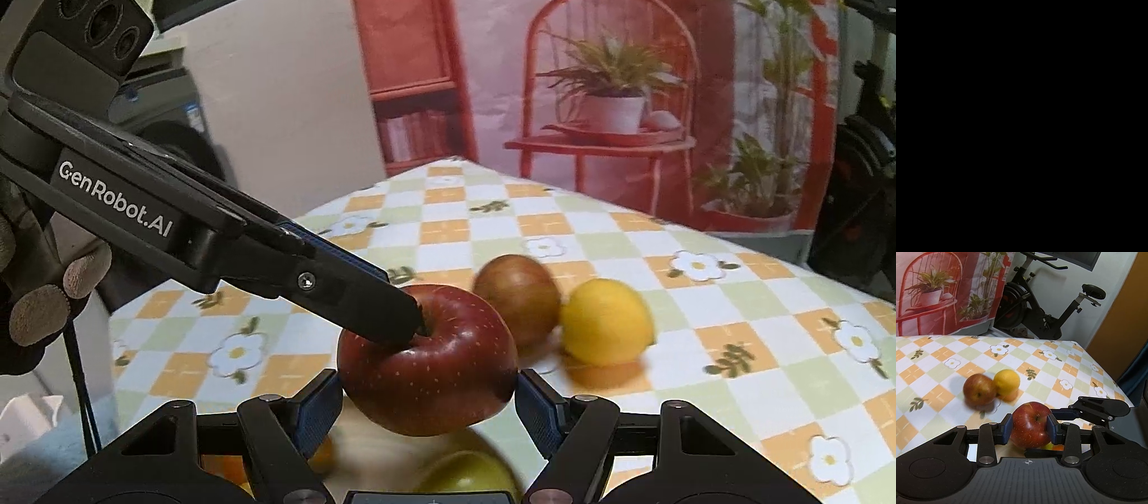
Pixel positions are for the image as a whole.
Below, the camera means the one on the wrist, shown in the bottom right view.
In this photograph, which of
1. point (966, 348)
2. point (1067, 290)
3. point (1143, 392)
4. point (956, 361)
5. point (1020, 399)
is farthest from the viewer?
point (1067, 290)

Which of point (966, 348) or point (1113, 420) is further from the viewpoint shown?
point (966, 348)

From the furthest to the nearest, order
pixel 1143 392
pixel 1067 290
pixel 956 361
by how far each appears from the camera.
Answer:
1. pixel 1067 290
2. pixel 956 361
3. pixel 1143 392

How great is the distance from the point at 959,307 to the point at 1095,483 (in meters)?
1.08

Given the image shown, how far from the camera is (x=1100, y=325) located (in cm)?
78.2

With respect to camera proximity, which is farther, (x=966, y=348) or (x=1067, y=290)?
(x=1067, y=290)

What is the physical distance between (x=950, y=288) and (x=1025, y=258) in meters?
0.80

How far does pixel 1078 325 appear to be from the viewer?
135.1cm

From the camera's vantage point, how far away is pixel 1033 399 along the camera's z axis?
34.0 centimetres

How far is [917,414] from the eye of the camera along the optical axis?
22.4 cm

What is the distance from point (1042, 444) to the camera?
0.488ft

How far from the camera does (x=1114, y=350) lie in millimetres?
799

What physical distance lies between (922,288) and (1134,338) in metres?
1.25

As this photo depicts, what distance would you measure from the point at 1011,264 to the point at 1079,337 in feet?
3.32

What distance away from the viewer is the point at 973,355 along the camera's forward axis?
0.39 metres

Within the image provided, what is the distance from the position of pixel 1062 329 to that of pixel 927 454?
1.58 m

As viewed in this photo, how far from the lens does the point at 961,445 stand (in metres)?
0.07

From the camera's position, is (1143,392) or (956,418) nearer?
(1143,392)

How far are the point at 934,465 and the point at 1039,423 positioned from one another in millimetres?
122

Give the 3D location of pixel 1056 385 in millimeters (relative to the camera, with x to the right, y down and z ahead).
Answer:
(96, 20, 399)

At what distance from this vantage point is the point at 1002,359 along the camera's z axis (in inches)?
16.41

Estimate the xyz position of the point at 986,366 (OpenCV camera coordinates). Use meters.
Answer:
(-0.094, -0.031, 0.376)

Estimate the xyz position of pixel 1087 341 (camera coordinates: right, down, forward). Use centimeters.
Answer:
(69.3, -39.7, 139.1)
